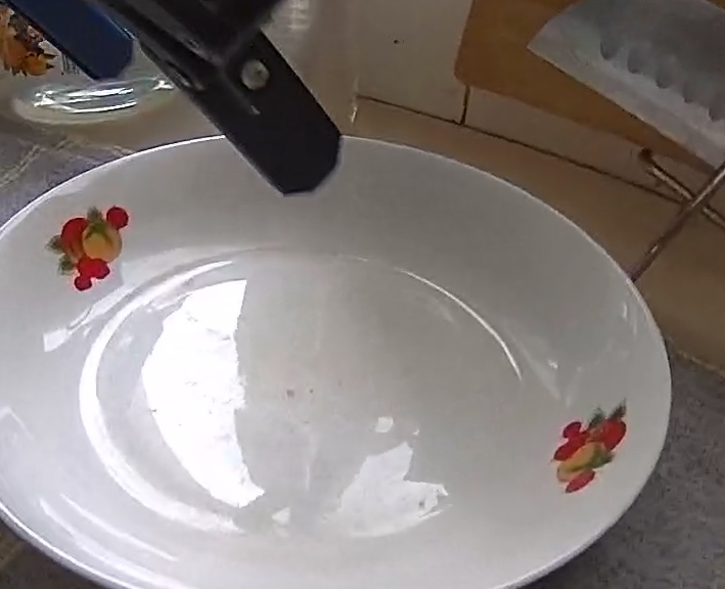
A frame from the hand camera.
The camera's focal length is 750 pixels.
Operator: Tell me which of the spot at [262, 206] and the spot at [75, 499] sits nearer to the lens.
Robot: spot at [75, 499]
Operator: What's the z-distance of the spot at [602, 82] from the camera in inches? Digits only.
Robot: 9.4
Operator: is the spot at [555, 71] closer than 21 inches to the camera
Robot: yes
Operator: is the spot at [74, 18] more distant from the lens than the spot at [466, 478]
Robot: yes
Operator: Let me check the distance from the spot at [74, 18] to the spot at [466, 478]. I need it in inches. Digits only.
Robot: 7.0
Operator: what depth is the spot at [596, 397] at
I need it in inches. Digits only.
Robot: 7.3
